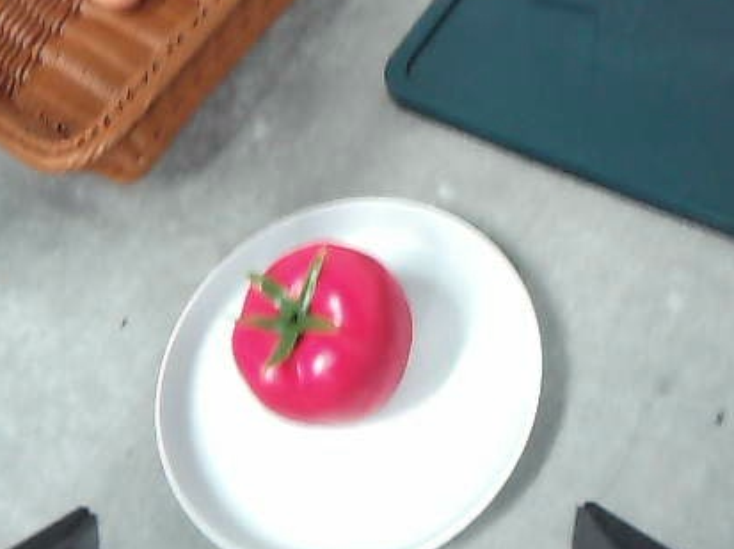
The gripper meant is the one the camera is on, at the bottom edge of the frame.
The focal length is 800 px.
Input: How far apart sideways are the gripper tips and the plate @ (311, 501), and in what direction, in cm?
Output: Left 1.1cm
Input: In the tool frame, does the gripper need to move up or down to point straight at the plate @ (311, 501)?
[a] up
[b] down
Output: b
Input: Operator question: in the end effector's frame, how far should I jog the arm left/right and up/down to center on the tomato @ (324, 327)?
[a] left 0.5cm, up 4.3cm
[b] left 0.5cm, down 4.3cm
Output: b
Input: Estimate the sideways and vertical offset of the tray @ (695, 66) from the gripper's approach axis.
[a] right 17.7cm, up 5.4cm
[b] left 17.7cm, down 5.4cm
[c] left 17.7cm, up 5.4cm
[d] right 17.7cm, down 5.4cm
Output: a
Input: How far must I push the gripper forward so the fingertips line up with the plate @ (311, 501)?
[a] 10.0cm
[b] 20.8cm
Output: b
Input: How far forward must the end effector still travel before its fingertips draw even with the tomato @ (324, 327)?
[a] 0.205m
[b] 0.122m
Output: a
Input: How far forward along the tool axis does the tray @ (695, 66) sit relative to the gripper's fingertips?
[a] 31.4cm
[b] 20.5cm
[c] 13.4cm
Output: a
